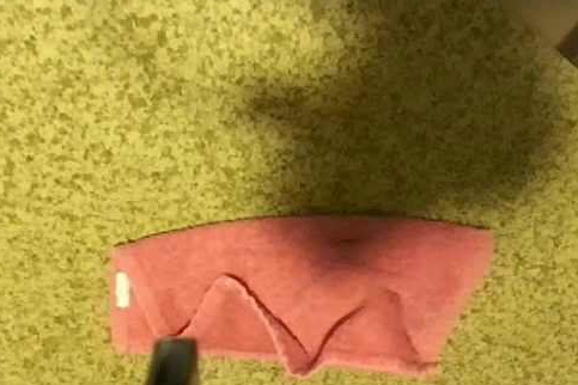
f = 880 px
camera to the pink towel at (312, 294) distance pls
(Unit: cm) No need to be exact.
65cm

